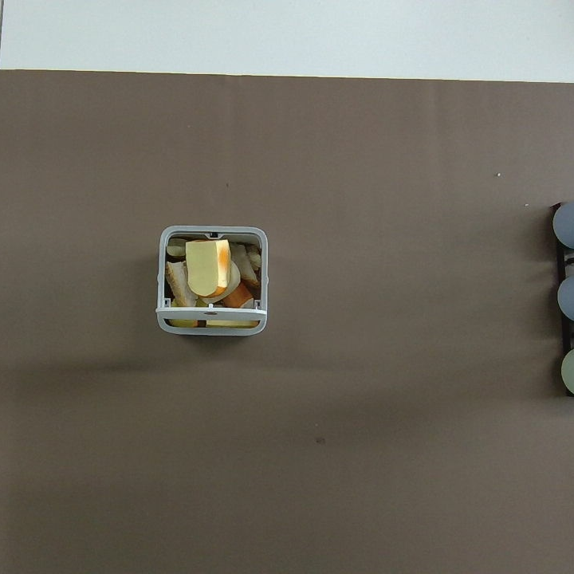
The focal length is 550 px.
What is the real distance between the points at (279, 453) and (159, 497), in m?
0.196
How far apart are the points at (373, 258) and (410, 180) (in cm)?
14.6
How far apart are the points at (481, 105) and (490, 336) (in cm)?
39.0
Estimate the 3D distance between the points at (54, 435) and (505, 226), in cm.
79.5
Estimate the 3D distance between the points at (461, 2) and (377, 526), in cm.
89.5
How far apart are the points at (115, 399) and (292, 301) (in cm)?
31.9
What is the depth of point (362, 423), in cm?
85.4
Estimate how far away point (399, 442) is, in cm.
85.2
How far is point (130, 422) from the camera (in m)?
0.850
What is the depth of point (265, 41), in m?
0.943
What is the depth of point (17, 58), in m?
0.932
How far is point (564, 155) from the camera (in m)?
0.921
